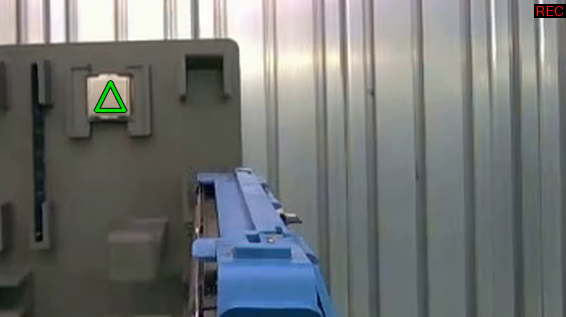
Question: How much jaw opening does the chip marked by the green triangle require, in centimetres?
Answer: approximately 3.2 cm

